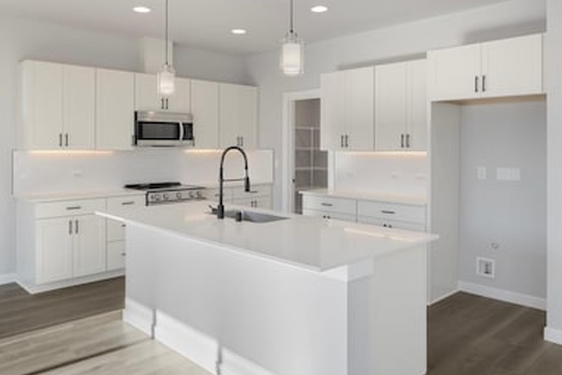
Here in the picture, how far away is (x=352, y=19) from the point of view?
17.1 ft

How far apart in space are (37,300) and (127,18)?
293cm

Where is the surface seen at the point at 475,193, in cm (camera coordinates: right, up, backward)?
(189, -6, -492)

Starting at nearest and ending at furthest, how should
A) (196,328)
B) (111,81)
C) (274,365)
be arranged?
(274,365) → (196,328) → (111,81)

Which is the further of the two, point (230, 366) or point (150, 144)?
point (150, 144)

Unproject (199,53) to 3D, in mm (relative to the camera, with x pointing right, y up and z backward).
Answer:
(-1092, 1788, -6867)

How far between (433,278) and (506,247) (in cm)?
76

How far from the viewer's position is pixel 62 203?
5052mm

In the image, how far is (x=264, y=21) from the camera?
210 inches

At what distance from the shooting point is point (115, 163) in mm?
6022

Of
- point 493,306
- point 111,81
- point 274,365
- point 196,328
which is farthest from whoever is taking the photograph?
point 111,81

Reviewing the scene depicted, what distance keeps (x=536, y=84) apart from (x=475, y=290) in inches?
81.9

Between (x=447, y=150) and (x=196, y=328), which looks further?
(x=447, y=150)

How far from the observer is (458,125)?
195 inches

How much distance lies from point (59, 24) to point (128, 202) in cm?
205

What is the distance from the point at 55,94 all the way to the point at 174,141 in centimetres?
145

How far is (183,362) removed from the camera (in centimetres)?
337

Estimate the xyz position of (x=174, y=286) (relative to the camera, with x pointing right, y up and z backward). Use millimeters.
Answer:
(-769, -713, -3661)

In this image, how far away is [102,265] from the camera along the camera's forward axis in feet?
17.8

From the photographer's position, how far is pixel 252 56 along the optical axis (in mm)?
7265

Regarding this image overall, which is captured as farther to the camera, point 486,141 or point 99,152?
point 99,152

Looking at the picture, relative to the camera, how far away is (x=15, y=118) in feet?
17.4

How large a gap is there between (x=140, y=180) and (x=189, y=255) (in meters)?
3.02
